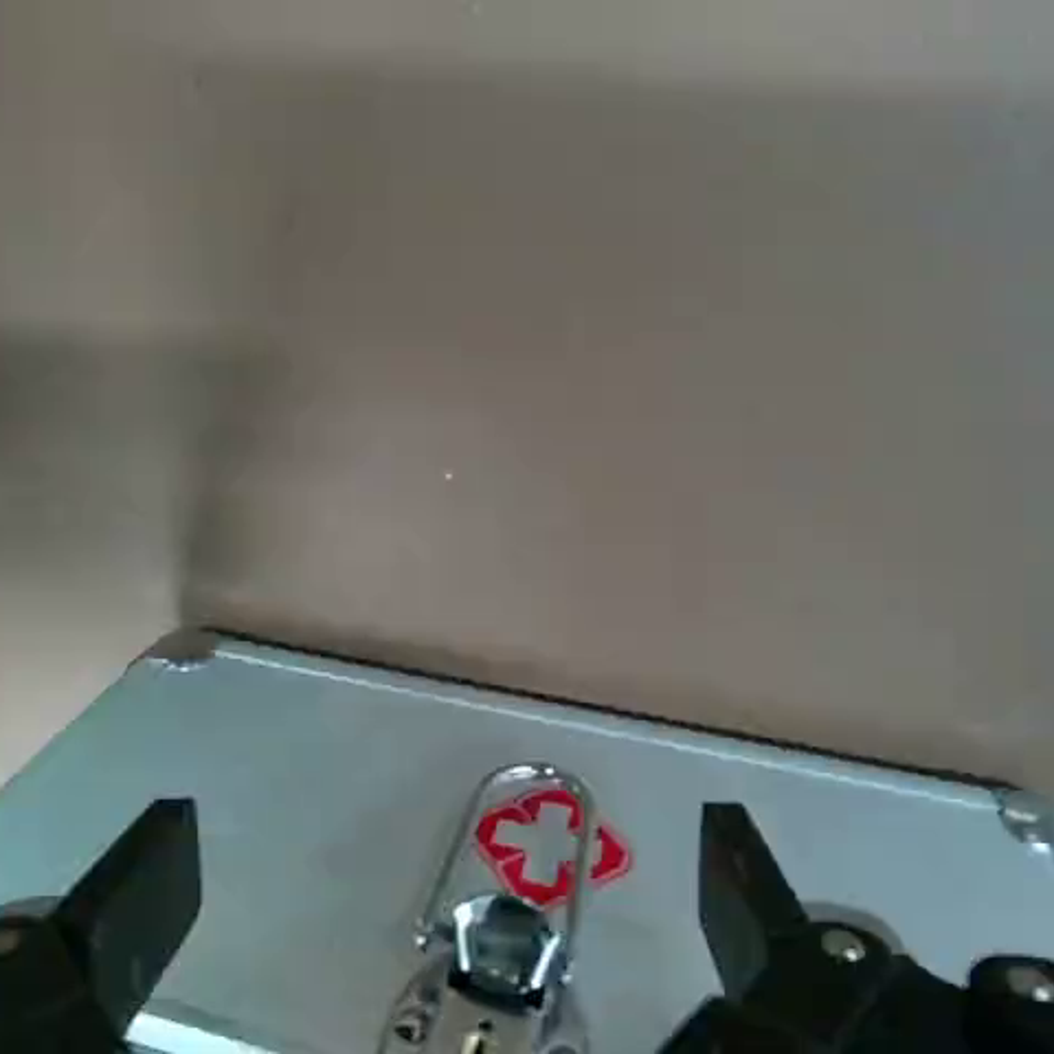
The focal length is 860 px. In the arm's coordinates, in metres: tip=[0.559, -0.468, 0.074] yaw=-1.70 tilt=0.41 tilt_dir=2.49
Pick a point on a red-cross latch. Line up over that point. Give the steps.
Red-cross latch: pixel (536, 844)
Spot straight below the gripper: (535, 600)
Gap right in the image ≈ 0.011 m
Gap up in the image ≈ -0.026 m
Image right, in the arm's axes = (cos(yaw), sin(yaw)) = (cos(-1.70), sin(-1.70)) = (-0.129, -0.992)
Image up, in the arm's axes = (-sin(yaw), cos(yaw)) = (0.992, -0.129)
Move = gap right × image right + gap up × image up = 0.011 × (-0.129, -0.992) + (-0.026) × (0.992, -0.129) = (-0.027, -0.008) m
Goal = tip + move = (0.559, -0.468) + (-0.027, -0.008) = (0.532, -0.476) m
Length of the move = √((-0.027)² + (-0.008)²) = 0.028 m
Lined up to begin with (within 0.02 m)? 0.028 ≥ 0.02, so no
